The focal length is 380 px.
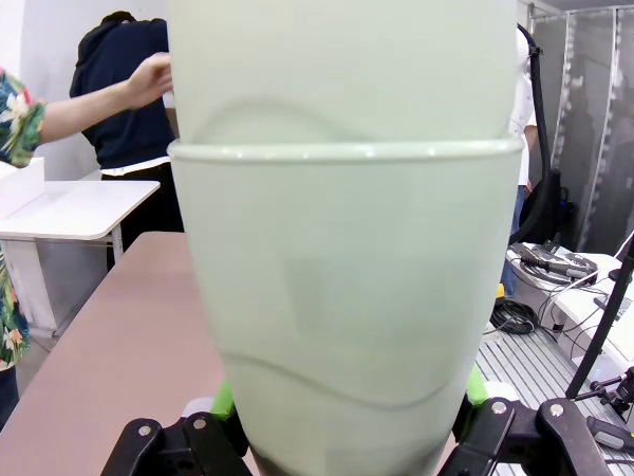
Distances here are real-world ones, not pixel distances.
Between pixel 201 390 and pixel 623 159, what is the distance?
10.830 feet

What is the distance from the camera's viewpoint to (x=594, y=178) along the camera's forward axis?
257.0cm

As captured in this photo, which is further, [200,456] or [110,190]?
[110,190]

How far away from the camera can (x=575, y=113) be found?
2.741 meters

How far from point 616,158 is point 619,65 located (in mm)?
786

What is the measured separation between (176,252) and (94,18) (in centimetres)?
203.6

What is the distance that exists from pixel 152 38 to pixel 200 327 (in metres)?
1.333

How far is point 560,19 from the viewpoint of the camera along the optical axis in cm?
271.3

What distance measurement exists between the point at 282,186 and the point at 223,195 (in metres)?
0.012

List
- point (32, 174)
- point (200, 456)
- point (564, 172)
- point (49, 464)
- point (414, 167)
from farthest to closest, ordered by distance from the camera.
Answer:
point (564, 172)
point (32, 174)
point (49, 464)
point (200, 456)
point (414, 167)

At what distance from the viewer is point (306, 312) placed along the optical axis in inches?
2.74

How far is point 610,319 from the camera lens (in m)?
0.470

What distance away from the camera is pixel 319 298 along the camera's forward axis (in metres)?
0.068

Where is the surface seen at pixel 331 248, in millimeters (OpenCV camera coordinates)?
(2, 2, 64)

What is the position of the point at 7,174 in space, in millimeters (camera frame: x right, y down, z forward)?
(-1061, -225, 997)

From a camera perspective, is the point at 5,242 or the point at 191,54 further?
the point at 5,242

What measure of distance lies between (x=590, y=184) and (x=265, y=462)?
3469mm

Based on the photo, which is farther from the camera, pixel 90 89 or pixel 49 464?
pixel 90 89

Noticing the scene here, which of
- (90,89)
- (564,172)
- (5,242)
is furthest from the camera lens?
(564,172)

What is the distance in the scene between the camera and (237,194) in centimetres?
6.4

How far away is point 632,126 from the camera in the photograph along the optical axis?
2.181 m

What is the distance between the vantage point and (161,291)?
0.715 m

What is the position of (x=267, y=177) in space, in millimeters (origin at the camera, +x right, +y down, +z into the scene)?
(-8, -10, 61)
